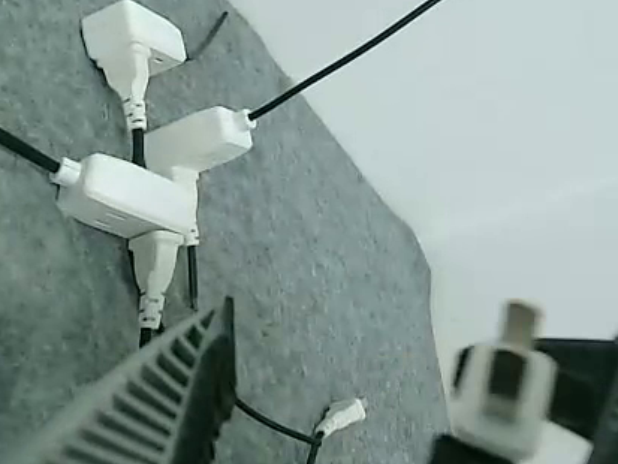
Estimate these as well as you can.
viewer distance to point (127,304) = 27.9 centimeters
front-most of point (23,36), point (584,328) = point (23,36)
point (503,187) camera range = 69.1 centimeters
